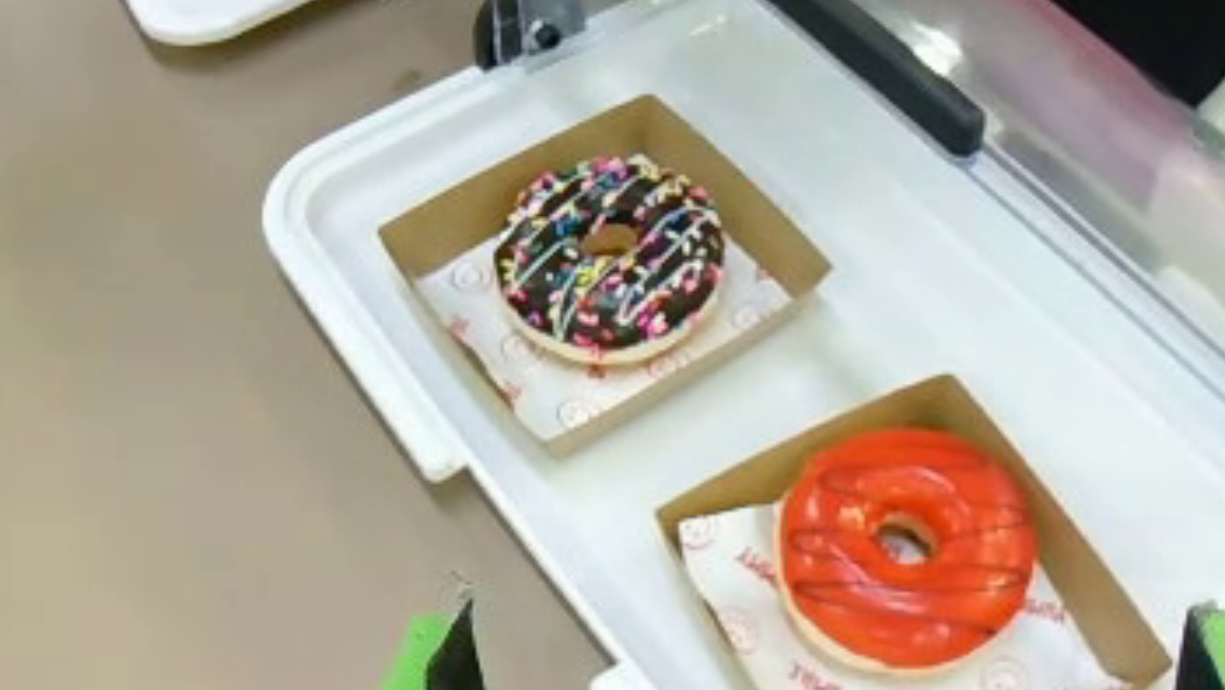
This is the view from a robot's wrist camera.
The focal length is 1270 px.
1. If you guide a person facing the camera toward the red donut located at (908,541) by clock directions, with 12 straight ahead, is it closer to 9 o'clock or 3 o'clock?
9 o'clock
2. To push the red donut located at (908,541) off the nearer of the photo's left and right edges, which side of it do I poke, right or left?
left
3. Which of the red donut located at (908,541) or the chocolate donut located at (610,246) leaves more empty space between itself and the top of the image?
the red donut
